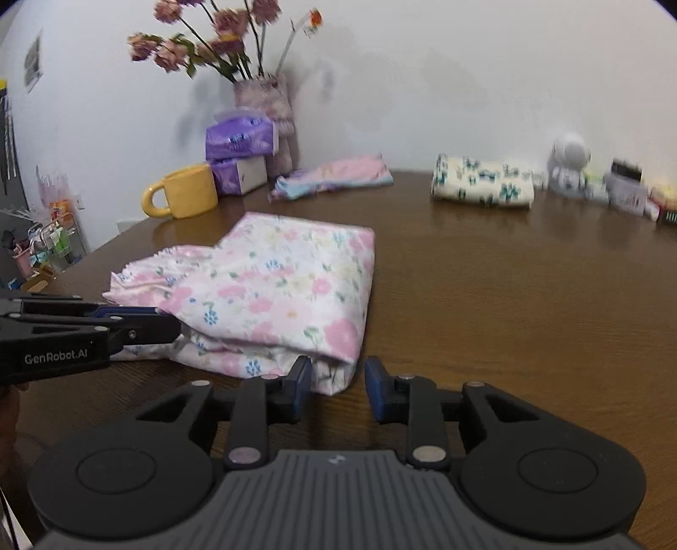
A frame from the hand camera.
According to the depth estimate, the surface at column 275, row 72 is 25.4 inches from the camera.
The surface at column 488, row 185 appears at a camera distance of 16.8 inches.
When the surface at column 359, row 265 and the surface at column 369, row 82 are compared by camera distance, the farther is the surface at column 369, row 82.
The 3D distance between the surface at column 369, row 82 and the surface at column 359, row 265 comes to 22.8 inches.
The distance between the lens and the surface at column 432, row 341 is 8.3 inches.
